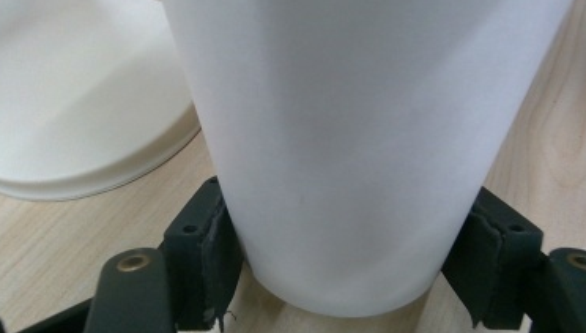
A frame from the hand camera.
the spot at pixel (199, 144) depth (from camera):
13.5 cm
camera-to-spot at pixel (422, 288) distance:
8.0 cm
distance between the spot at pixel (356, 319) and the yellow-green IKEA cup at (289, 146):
Not in frame
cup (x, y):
(364, 134)
